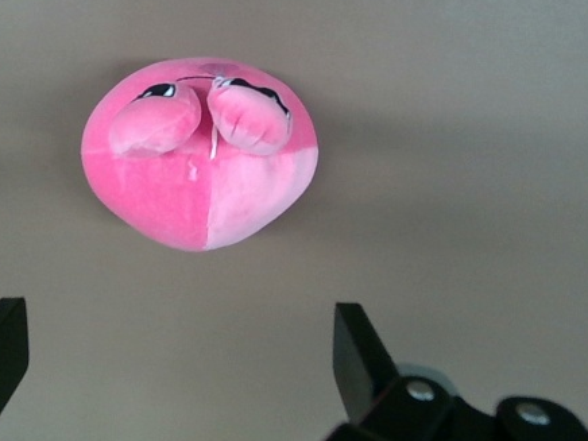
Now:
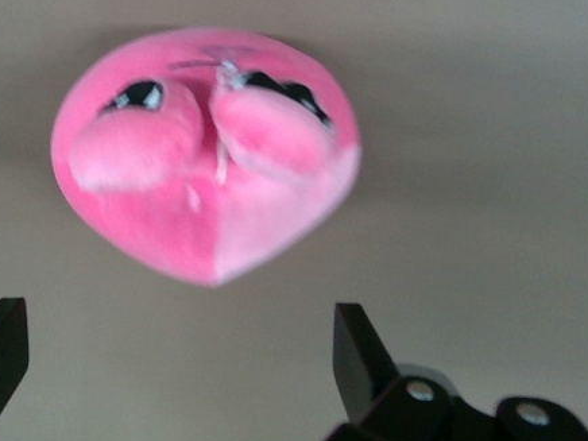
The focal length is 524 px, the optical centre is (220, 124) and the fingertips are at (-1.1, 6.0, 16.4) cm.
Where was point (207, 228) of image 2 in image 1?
[202, 196]
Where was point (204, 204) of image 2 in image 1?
[200, 176]
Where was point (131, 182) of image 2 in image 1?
[154, 145]
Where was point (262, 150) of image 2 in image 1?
[241, 123]
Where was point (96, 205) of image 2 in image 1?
[117, 183]
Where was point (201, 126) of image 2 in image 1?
[200, 115]
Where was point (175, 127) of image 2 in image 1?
[185, 108]
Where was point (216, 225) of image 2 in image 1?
[209, 194]
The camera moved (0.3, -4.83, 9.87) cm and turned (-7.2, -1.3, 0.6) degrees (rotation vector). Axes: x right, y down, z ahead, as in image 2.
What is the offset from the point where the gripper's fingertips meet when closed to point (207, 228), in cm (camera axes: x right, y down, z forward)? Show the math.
In image 1: (202, 196)
Lens distortion: small
Corrected for the turn = (202, 196) rotated by (7.2, 1.3, -0.6) degrees = (214, 130)
Parallax in y = 130 - 228 = -98 px
Pixels from centre = 130 - 124 = 6 px
Depth = (focal length * move down - pixels from centre * move ahead) / parallax = (524 * (-4.83) - 6 * 9.87) / (-98) = (-2530.92 - 59.22) / (-98) = -2590.14 / (-98) = 26.4 cm
Right of the camera = (x - centre x) * depth / focal length = (207 - 220) * 26.4 / 524 = -0.7 cm
Down from the camera = (y - centre y) * depth / focal length = (228 - 124) * 26.4 / 524 = 5.2 cm
Offset = (right, down, depth) - fingertips = (-0.7, 5.2, 26.4) - (-1.1, 6.0, 16.4) = (0.4, -0.8, 10.0) cm
Would closing now pinch that exact spot? no
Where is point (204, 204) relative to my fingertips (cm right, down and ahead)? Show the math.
In image 1: (200, 176)
Lens distortion: small
Corrected for the turn = (200, 176) rotated by (7.2, 1.3, -0.6) degrees = (212, 110)
Parallax in y = 110 - 204 = -94 px
Pixels from centre = 110 - 124 = -14 px
Depth = (focal length * move down - pixels from centre * move ahead) / parallax = (524 * (-4.83) - (-14) * 9.87) / (-94) = (-2530.92 - (-138.18)) / (-94) = -2392.74 / (-94) = 25.5 cm
Right of the camera = (x - centre x) * depth / focal length = (204 - 220) * 25.5 / 524 = -0.8 cm
Down from the camera = (y - centre y) * depth / focal length = (204 - 124) * 25.5 / 524 = 3.9 cm
Offset = (right, down, depth) - fingertips = (-0.8, 3.9, 25.5) - (-1.1, 6.0, 16.4) = (0.3, -2.1, 9.1) cm
Would closing now pinch that exact spot? no
